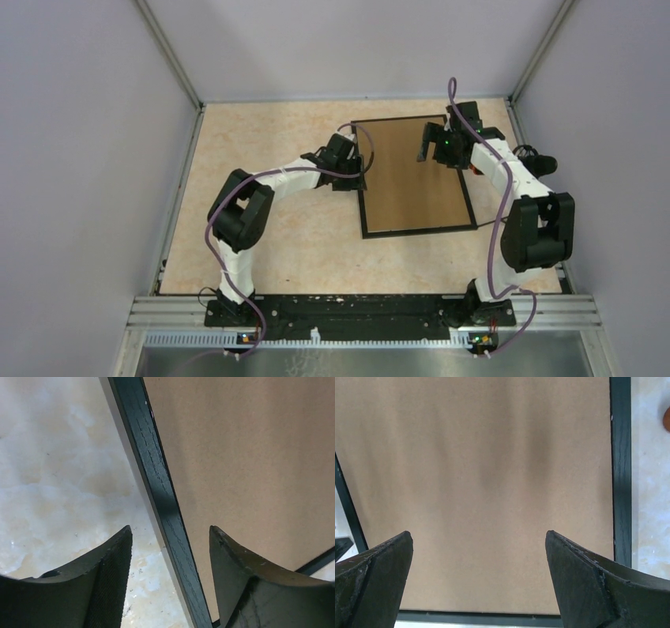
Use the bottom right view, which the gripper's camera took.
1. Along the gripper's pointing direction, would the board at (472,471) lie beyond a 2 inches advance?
Yep
